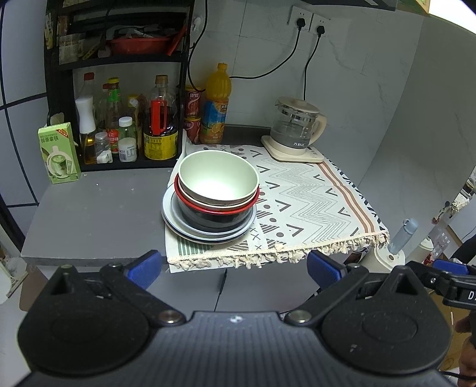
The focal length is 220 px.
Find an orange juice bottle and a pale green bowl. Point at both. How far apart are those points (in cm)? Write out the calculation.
Orange juice bottle: at (216, 104), depth ≈ 64.6 cm
Pale green bowl: at (219, 176), depth ≈ 46.4 cm
Gap in the image plane ≈ 25.0 cm
Depth gap = 64.6 - 46.4 = 18.2 cm
Total distance = √(gap in the image plane² + depth gap²) = √(25.0² + 18.2²) = 30.9 cm
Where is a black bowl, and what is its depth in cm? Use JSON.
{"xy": [208, 217], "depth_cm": 38.5}
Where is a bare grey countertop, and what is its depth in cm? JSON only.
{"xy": [89, 208], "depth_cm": 45.1}
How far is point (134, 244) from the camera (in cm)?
41.2
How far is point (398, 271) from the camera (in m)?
0.08
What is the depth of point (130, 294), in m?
0.07
